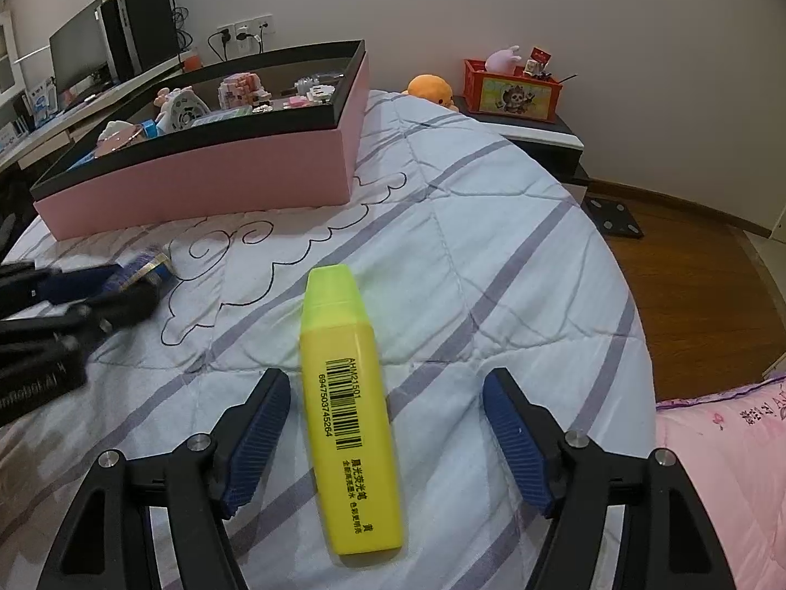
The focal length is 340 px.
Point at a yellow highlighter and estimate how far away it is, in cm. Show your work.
Location: (350, 407)
Endpoints: (305, 420), (387, 406)
Span in the image = √((387 - 305)² + (420 - 406)²) = 83 px
Real span ≈ 2.4 cm
Depth = focal length × real span / span in the image = 340 × 2.4 / 83 = 9.8 cm
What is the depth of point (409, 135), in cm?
23.2
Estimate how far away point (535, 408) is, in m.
0.08
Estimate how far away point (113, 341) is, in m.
0.13
